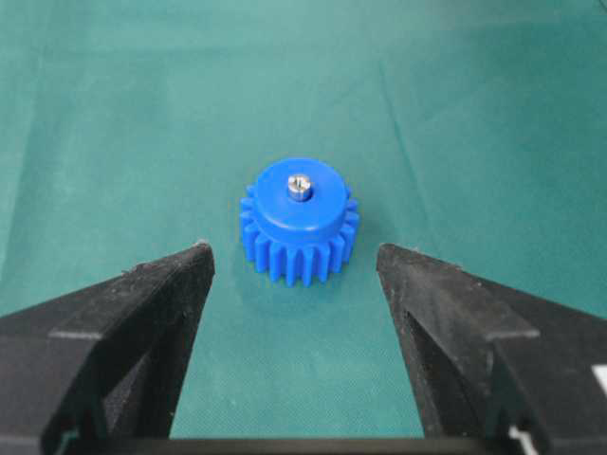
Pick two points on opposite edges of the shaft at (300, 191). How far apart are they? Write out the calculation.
Physical size ≈ 1.5 cm
Endpoints: (300, 174), (300, 201)
Size in the image = 201 − 174 = 27 px
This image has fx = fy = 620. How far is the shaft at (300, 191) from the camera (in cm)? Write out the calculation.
Depth = focal length × physical size / size in the image = 620 × 1.5 / 27 = 34.4 cm
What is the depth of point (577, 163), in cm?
40.1
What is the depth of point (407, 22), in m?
0.479
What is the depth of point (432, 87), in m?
0.437
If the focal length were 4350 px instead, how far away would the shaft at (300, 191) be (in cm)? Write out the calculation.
Depth = focal length × physical size / size in the image = 4350 × 1.5 / 27 = 241.7 cm
